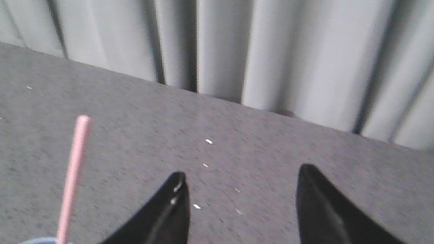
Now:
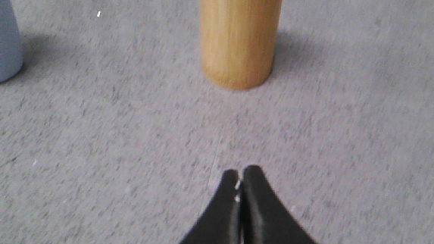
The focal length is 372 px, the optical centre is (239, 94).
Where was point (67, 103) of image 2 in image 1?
out of view
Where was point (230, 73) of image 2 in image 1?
out of view
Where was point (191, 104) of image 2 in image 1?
out of view
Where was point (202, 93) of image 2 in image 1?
out of view
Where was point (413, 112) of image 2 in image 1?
out of view
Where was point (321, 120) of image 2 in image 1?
out of view
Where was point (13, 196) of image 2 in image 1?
out of view
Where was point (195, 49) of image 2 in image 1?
out of view
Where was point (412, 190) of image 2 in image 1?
out of view
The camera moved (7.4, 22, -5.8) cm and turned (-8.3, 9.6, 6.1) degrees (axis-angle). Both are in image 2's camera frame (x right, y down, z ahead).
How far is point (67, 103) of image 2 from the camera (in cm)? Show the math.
Match in image 1: out of view, so can't triangulate
Estimated depth ≈ 36.3 cm
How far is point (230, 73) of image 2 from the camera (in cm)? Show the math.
Match in image 1: out of view, so can't triangulate
Estimated depth ≈ 37.7 cm
